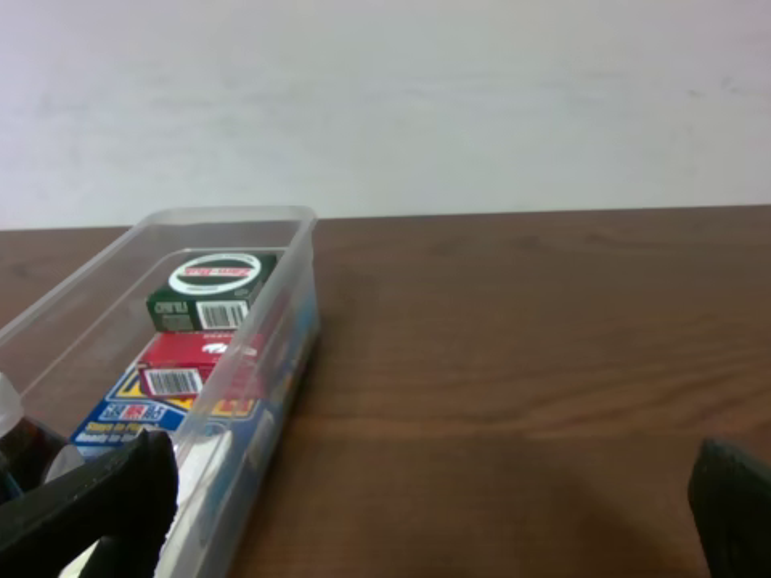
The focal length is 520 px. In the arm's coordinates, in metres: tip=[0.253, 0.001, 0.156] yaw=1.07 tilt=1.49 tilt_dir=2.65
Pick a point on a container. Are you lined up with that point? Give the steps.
Container: at (71, 344)
Where the gripper would land if lowered straight down: below the picture
Offset right in the picture ≈ -0.219 m
Offset up in the picture ≈ 0.179 m
Picture right, in the arm's axes = (cos(yaw), sin(yaw)) = (cos(1.07), sin(1.07)) = (0.480, 0.877)
Picture up, in the arm's axes = (-sin(yaw), cos(yaw)) = (-0.877, 0.480)
Move = offset right · picture right + offset up · picture up = -0.219 · (0.480, 0.877) + 0.179 · (-0.877, 0.480) = (-0.262, -0.106) m
New position = tip + move = (0.253, 0.001) + (-0.262, -0.106) = (-0.009, -0.105) m
Distance to move = √((-0.262)² + (-0.106)²) = 0.283 m
Lined up (within 0.02 m)? 0.283 ≥ 0.02, so no
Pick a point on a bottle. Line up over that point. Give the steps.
Bottle: at (7, 455)
Where the gripper would land if lowered straight down: below the picture
Offset right in the picture ≈ -0.175 m
Offset up in the picture ≈ 0.079 m
Picture right, in the arm's axes = (cos(yaw), sin(yaw)) = (cos(1.07), sin(1.07)) = (0.480, 0.877)
Picture up, in the arm's axes = (-sin(yaw), cos(yaw)) = (-0.877, 0.480)
Move = offset right · picture right + offset up · picture up = -0.175 · (0.480, 0.877) + 0.079 · (-0.877, 0.480) = (-0.153, -0.116) m
New position = tip + move = (0.253, 0.001) + (-0.153, -0.116) = (0.100, -0.115) m
Distance to move = √((-0.153)² + (-0.116)²) = 0.192 m
Lined up already (within 0.02 m)? 0.192 ≥ 0.02, so no
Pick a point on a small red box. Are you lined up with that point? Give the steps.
Small red box: at (177, 360)
Where the gripper would land if lowered straight down: below the picture
Offset right in the picture ≈ -0.157 m
Offset up in the picture ≈ 0.175 m
Picture right, in the arm's axes = (cos(yaw), sin(yaw)) = (cos(1.07), sin(1.07)) = (0.480, 0.877)
Picture up, in the arm's axes = (-sin(yaw), cos(yaw)) = (-0.877, 0.480)
Move = offset right · picture right + offset up · picture up = -0.157 · (0.480, 0.877) + 0.175 · (-0.877, 0.480) = (-0.229, -0.054) m
New position = tip + move = (0.253, 0.001) + (-0.229, -0.054) = (0.024, -0.053) m
Distance to move = √((-0.229)² + (-0.054)²) = 0.235 m
Lined up (within 0.02 m)? 0.235 ≥ 0.02, so no
